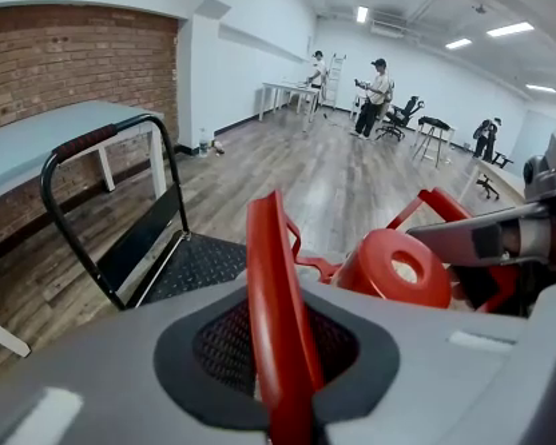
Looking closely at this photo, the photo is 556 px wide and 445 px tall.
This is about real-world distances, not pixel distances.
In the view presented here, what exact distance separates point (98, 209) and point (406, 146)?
541.1 centimetres

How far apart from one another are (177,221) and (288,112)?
4141mm

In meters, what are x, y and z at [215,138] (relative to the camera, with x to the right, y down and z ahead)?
(-0.849, -1.127, 2.470)

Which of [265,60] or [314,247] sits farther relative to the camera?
[265,60]

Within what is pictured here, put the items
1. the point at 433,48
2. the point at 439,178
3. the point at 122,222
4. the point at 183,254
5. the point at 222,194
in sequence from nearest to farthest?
the point at 183,254 < the point at 122,222 < the point at 222,194 < the point at 439,178 < the point at 433,48

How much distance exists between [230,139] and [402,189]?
2.325m

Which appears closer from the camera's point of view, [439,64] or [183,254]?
[183,254]

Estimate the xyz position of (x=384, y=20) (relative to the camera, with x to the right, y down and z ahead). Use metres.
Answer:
(3.214, -5.495, 3.536)

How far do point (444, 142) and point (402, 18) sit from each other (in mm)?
3678

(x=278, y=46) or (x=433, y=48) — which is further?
(x=433, y=48)

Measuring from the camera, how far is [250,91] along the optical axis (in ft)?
9.573

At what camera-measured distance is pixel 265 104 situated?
364.9 centimetres

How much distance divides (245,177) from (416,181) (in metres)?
2.363

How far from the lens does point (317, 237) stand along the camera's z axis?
143.5 cm

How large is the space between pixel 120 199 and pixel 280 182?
139.7cm

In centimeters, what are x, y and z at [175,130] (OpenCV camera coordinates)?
(-110.0, -95.3, 182.4)

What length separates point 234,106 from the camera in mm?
2658

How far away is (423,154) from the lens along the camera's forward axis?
3.519m

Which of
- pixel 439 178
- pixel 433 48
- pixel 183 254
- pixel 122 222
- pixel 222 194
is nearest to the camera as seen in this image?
pixel 183 254

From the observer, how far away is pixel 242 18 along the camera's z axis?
1.721m

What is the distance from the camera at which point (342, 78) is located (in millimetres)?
5092

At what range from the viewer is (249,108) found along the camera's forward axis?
3110 millimetres

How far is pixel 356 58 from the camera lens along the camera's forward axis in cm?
458.1
